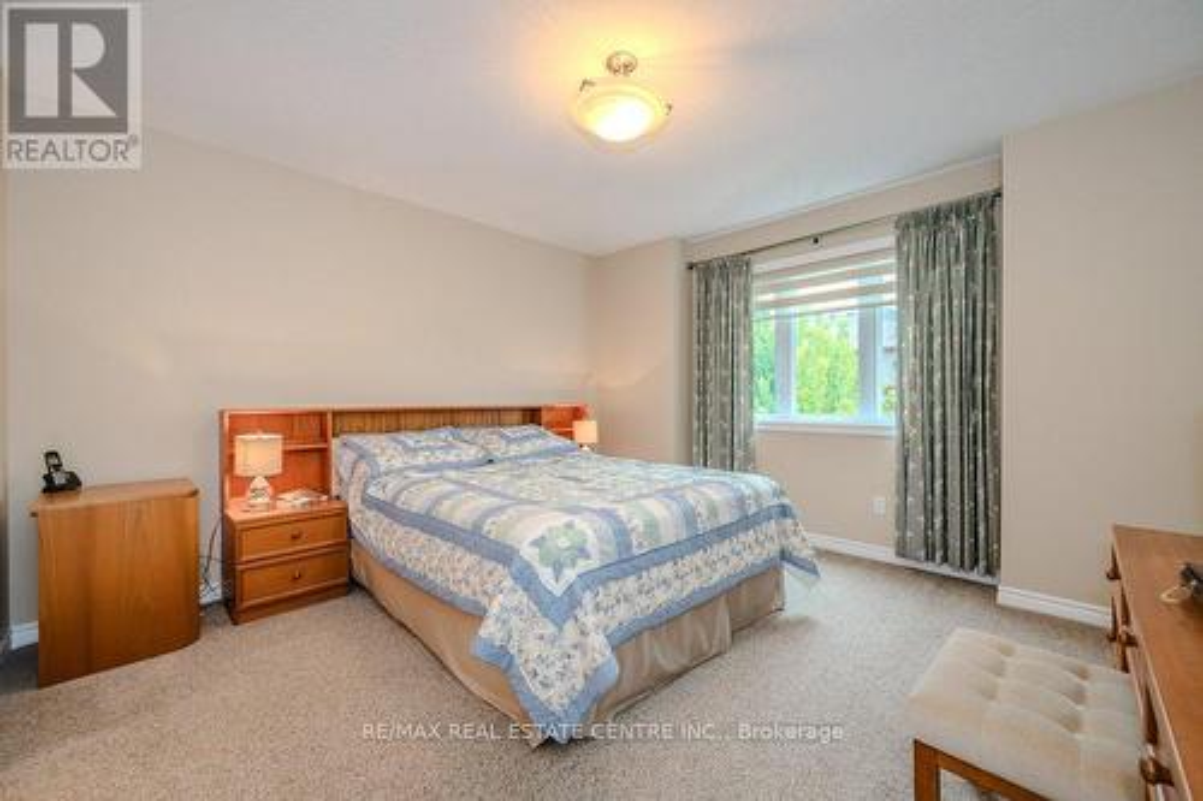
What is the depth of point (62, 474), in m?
2.368
